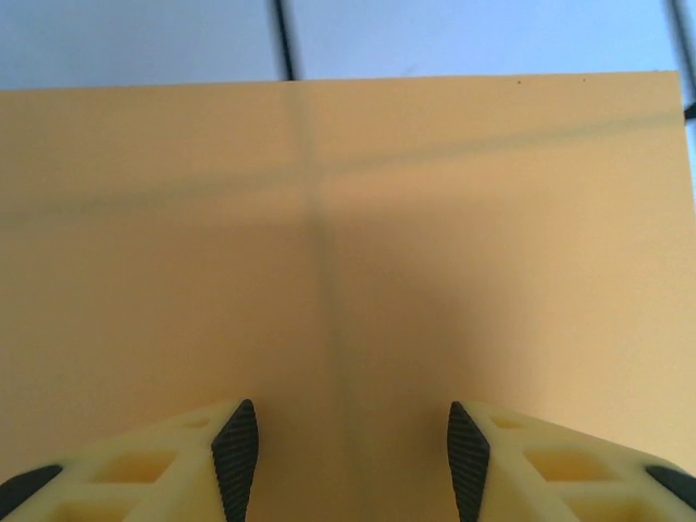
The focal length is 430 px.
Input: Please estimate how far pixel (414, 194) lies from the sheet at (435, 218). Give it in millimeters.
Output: 7mm
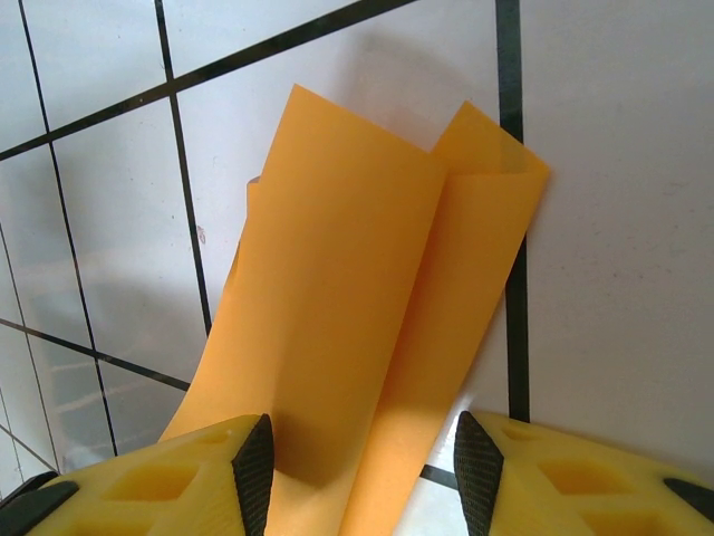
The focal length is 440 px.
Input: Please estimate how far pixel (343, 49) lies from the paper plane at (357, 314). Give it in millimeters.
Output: 55mm
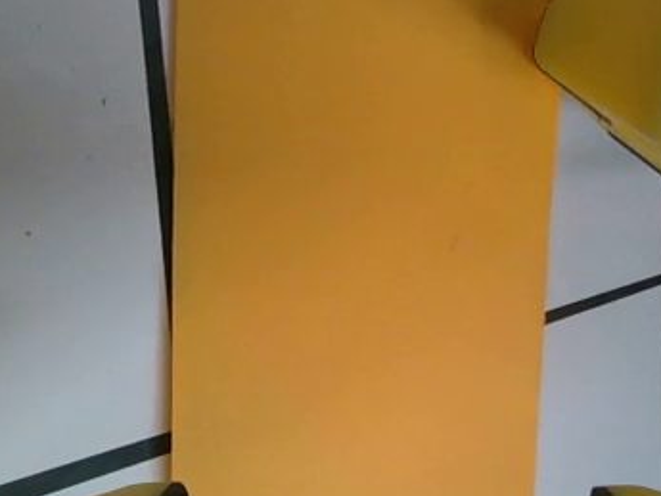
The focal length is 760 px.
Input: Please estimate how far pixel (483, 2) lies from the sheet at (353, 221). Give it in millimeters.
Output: 73mm
